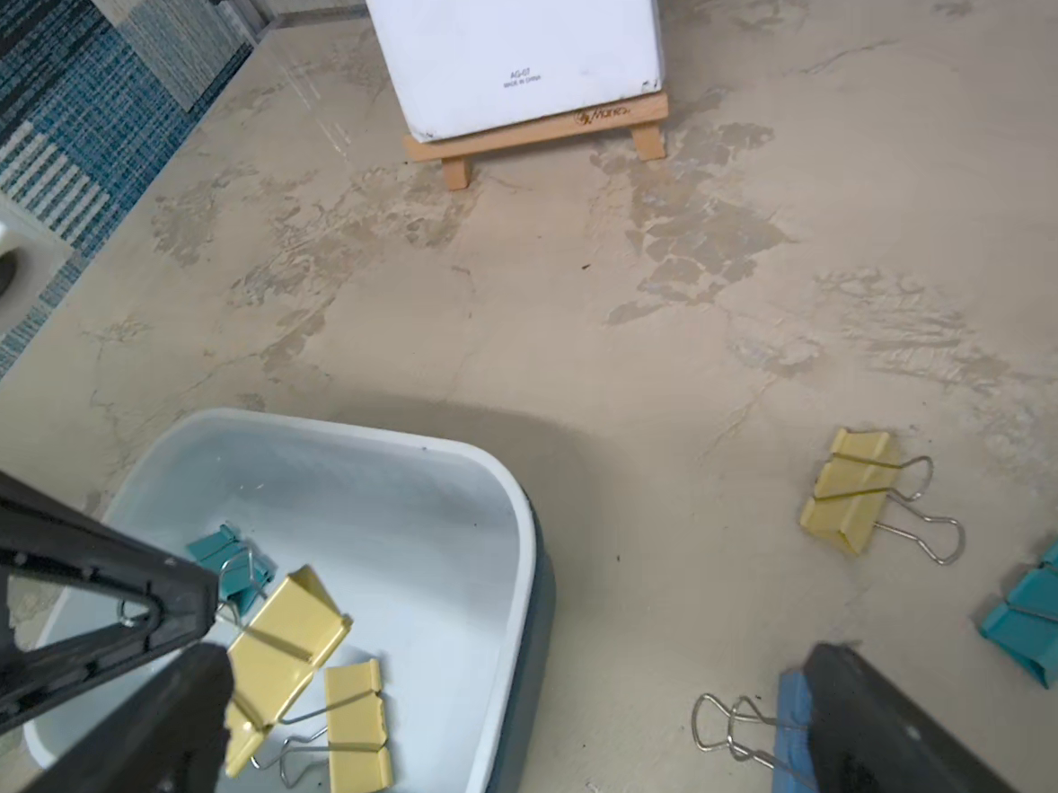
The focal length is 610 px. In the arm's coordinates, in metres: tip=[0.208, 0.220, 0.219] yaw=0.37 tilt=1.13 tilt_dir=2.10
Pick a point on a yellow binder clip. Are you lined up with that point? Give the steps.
Yellow binder clip: at (859, 473)
Where the gripper would land if it went straight down: (679, 777)
Error right in the image: about 0.100 m
Error up in the image: about 0.106 m
Image right, in the arm's axes = (cos(yaw), sin(yaw)) = (cos(0.37), sin(0.37)) = (0.932, 0.362)
Image up, in the arm's axes = (-sin(yaw), cos(yaw)) = (-0.362, 0.932)
Move = error right * image right + error up * image up = 0.100 * (0.932, 0.362) + 0.106 * (-0.362, 0.932) = (0.055, 0.135) m
New position = tip + move = (0.208, 0.220) + (0.055, 0.135) = (0.263, 0.355) m
Length of the move = sqrt(0.055^2 + 0.135^2) = 0.146 m
Lined up (within 0.02 m)? 0.146 >= 0.02, so no
